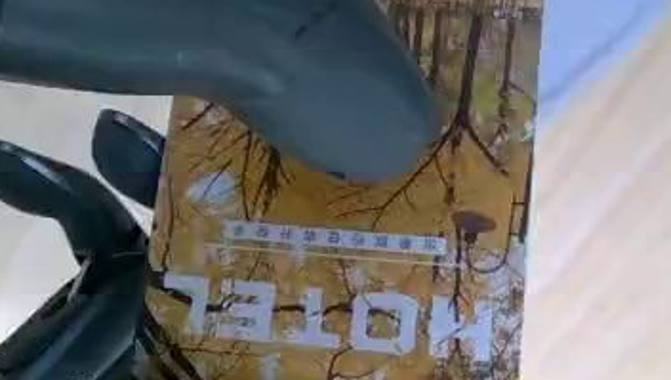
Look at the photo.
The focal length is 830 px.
How far back from the lens is the card at 366,281 in millimetres? Roughly is fine. Reply in plain English. It's about 118 mm away.
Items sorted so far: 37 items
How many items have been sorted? 37 items
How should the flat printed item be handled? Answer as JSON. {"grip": "gentle", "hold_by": "edges", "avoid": "bending or creasing"}
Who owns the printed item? Can't tell from the photo.
How far back from the lens is pixel 544,302 in millimetres? Roughly is fine. Reply in plain English. 233 mm, roughly.
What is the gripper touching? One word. Card
